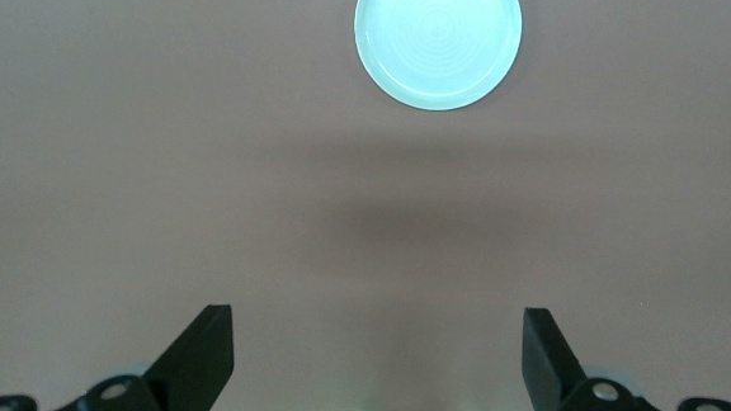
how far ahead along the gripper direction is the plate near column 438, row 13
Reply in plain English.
Roughly 39.9 cm.
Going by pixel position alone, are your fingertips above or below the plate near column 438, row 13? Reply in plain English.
The fingertips appear below the plate near column 438, row 13 in the frame.
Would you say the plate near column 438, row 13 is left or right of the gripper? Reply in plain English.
Pretty sure it's right.
